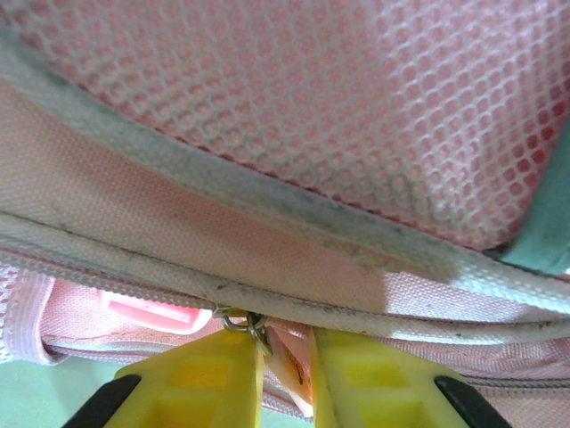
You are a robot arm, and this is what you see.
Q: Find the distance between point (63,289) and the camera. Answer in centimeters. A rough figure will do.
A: Roughly 11 centimeters.
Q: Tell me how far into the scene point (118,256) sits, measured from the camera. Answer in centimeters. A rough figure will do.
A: I'd estimate 7 centimeters.
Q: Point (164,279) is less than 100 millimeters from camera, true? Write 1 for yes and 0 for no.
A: 1
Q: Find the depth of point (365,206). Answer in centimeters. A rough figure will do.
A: Roughly 6 centimeters from the viewpoint.
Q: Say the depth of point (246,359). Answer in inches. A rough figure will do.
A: Its depth is about 3 inches.
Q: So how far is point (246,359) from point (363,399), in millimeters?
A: roughly 24 millimeters
